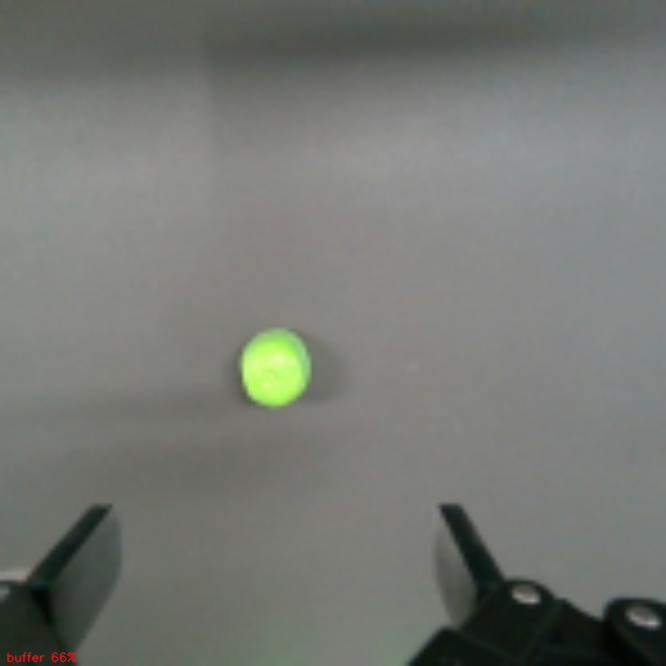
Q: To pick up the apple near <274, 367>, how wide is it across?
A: 2.7in
